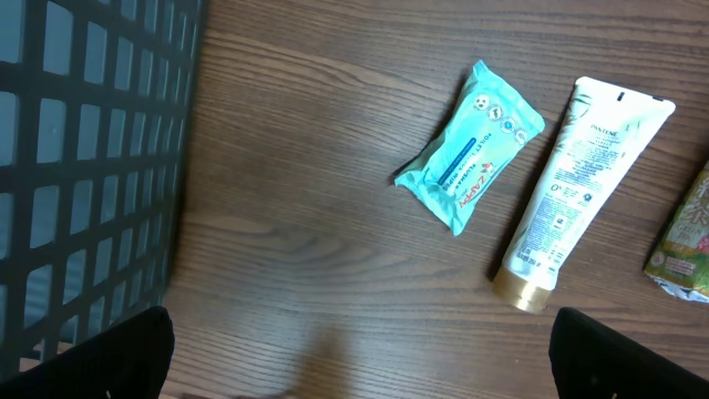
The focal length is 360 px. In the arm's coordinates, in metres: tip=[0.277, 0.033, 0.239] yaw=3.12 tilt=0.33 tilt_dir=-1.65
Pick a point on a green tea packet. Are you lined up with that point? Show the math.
Green tea packet: at (678, 265)
Where the gripper would land: (349, 202)
Offset right in the picture ~ 0.302 m
Offset up in the picture ~ -0.050 m
Picture right, in the arm's axes = (cos(yaw), sin(yaw)) = (cos(3.12), sin(3.12)) = (-1.000, 0.022)
Picture up, in the arm's axes = (-sin(yaw), cos(yaw)) = (-0.022, -1.000)
Move = offset right * picture right + offset up * picture up = 0.302 * (-1.000, 0.022) + (-0.050) * (-0.022, -1.000) = (-0.301, 0.057) m
Target = tip + move = (0.277, 0.033) + (-0.301, 0.057) = (-0.024, 0.090) m
Length of the move = sqrt((-0.301)**2 + 0.057**2) = 0.306 m
Lined up (within 0.02 m)? 0.306 >= 0.02, so no
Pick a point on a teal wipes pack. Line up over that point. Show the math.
Teal wipes pack: at (495, 122)
Where the gripper would land: (349, 202)
Offset right in the picture ~ 0.123 m
Offset up in the picture ~ 0.075 m
Picture right, in the arm's axes = (cos(yaw), sin(yaw)) = (cos(3.12), sin(3.12)) = (-1.000, 0.022)
Picture up, in the arm's axes = (-sin(yaw), cos(yaw)) = (-0.022, -1.000)
Move = offset right * picture right + offset up * picture up = 0.123 * (-1.000, 0.022) + 0.075 * (-0.022, -1.000) = (-0.125, -0.072) m
Target = tip + move = (0.277, 0.033) + (-0.125, -0.072) = (0.152, -0.039) m
Length of the move = sqrt((-0.125)**2 + (-0.072)**2) = 0.144 m
Already lined up (within 0.02 m)? 0.144 >= 0.02, so no
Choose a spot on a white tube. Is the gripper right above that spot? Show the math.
White tube: at (616, 116)
Where the gripper would land: (349, 202)
Offset right in the picture ~ 0.229 m
Offset up in the picture ~ 0.082 m
Picture right, in the arm's axes = (cos(yaw), sin(yaw)) = (cos(3.12), sin(3.12)) = (-1.000, 0.022)
Picture up, in the arm's axes = (-sin(yaw), cos(yaw)) = (-0.022, -1.000)
Move = offset right * picture right + offset up * picture up = 0.229 * (-1.000, 0.022) + 0.082 * (-0.022, -1.000) = (-0.231, -0.077) m
Target = tip + move = (0.277, 0.033) + (-0.231, -0.077) = (0.046, -0.044) m
Length of the move = sqrt((-0.231)**2 + (-0.077)**2) = 0.243 m
Lined up (within 0.02 m)? 0.243 >= 0.02, so no
